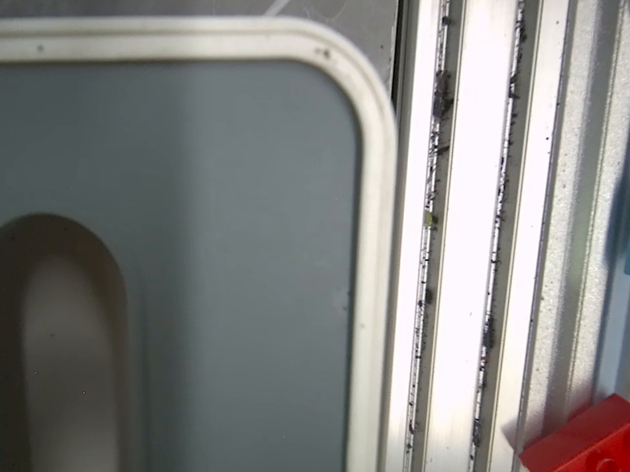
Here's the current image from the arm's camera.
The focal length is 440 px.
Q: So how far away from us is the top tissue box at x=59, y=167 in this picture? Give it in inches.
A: Roughly 2.8 inches.
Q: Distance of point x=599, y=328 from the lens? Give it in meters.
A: Roughly 0.209 meters.
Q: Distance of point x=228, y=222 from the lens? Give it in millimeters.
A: Roughly 74 millimeters.
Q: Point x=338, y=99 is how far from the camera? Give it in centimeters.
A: Roughly 7.5 centimeters.
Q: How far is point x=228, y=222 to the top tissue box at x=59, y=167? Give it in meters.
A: Roughly 0.030 meters.
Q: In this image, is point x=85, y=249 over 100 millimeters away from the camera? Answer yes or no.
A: No.
